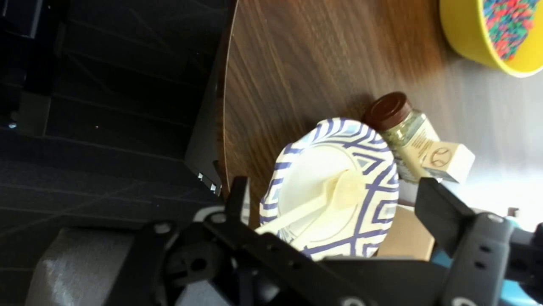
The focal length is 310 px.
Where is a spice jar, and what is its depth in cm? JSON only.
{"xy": [409, 137], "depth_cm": 30.6}
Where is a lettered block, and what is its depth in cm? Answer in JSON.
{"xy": [449, 161], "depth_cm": 29.4}
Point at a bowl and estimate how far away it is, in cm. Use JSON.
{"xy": [379, 182], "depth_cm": 28.1}
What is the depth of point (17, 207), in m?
1.025
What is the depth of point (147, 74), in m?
1.116
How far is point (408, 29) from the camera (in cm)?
33.8
